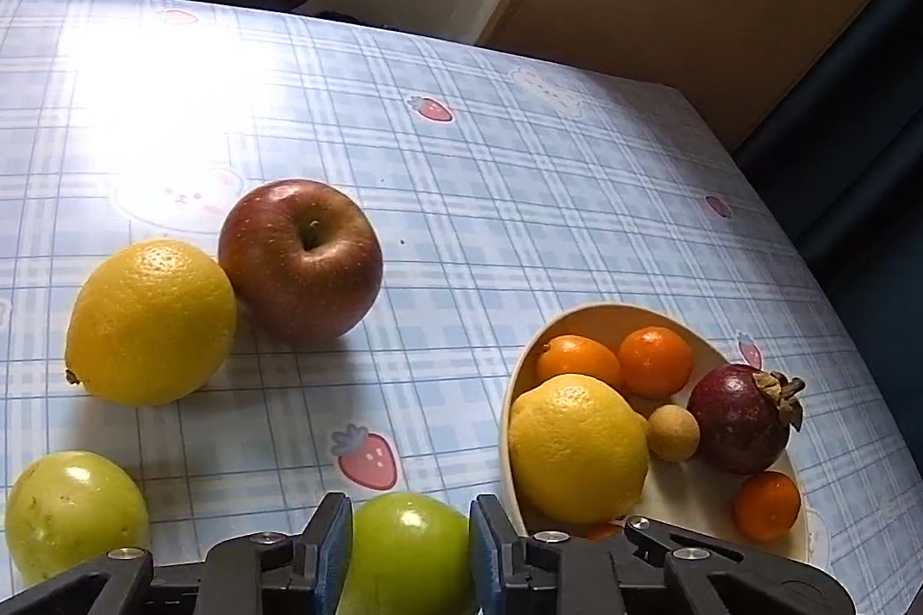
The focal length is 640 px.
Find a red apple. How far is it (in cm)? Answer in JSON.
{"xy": [300, 253], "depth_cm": 22.0}
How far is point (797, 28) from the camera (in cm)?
51.7
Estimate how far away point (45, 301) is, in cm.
22.2
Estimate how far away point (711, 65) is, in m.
0.582
